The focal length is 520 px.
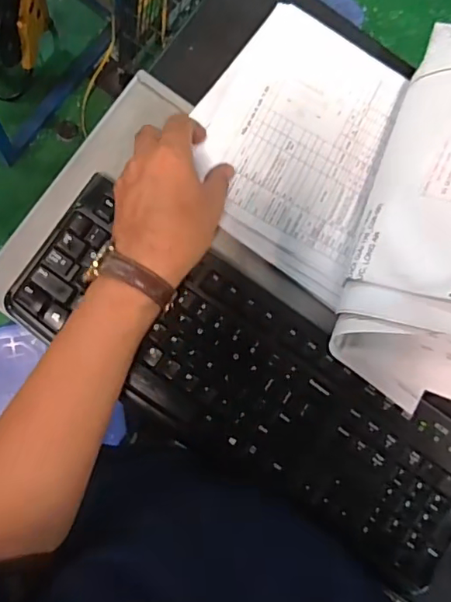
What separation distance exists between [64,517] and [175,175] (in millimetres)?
251

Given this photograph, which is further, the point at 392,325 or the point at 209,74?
the point at 209,74

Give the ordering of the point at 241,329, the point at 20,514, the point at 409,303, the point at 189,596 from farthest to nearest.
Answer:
the point at 241,329 → the point at 409,303 → the point at 20,514 → the point at 189,596

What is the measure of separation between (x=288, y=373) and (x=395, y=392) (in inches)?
3.83

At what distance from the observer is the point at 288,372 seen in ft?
1.538

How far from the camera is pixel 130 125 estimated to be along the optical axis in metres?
0.469

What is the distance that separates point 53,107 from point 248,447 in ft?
4.483

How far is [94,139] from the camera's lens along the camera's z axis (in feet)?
1.512

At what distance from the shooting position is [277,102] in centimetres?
50.1

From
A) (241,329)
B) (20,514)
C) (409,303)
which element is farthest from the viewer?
(241,329)

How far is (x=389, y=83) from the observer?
52.8 centimetres

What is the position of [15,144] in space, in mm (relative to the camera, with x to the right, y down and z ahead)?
(-619, -462, 1449)

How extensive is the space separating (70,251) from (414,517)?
375 millimetres

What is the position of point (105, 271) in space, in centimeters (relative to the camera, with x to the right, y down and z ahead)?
(-8.4, -2.1, 35.5)

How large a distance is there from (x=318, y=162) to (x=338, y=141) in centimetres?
3.0

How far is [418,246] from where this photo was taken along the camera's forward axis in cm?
41.3

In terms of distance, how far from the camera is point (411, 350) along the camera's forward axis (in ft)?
1.619

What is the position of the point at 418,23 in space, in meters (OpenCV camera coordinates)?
(0.636, -0.936, 1.803)

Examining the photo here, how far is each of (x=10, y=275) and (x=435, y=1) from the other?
1938mm

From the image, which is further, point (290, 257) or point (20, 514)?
point (290, 257)

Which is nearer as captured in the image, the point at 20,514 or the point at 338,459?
the point at 20,514

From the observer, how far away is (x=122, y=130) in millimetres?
467

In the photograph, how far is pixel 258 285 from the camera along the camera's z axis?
18.40 inches
